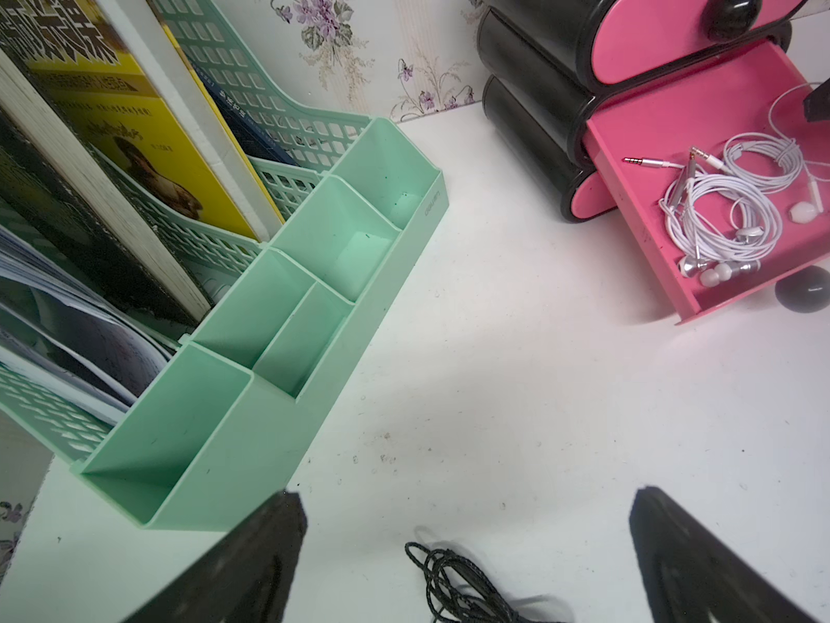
Q: What is the yellow book @ (85, 48)'s position relative to the fingertips, in the tool frame?
A: 25.6 cm left, 12.8 cm up, 22.0 cm forward
Q: Gripper needs to go left or right to reach the green organizer @ (212, 437)?
A: Left
Q: Estimate how far from the lens the green organizer @ (212, 437) is.
A: 19.1 cm
